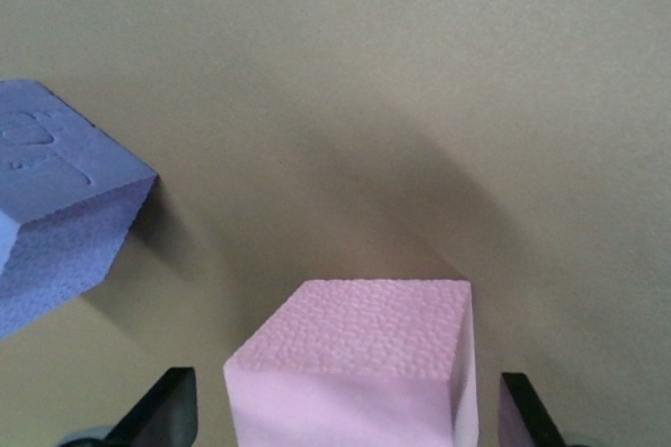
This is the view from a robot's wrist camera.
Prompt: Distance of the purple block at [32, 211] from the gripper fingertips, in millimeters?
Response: The distance from the fingertips to the purple block at [32, 211] is 107 mm.

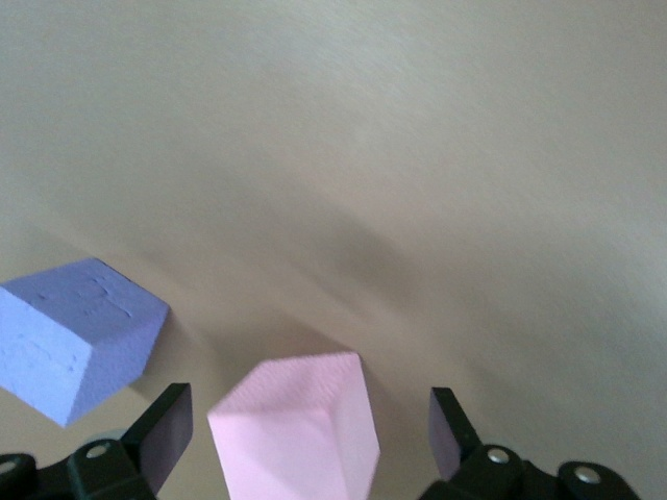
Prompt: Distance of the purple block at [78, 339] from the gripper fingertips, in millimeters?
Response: The distance from the fingertips to the purple block at [78, 339] is 118 mm.

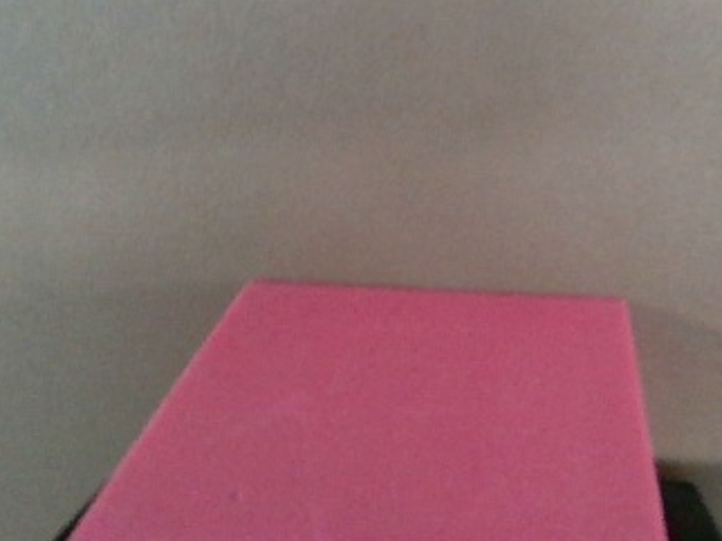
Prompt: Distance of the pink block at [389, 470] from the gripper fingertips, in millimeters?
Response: The distance from the fingertips to the pink block at [389, 470] is 72 mm.

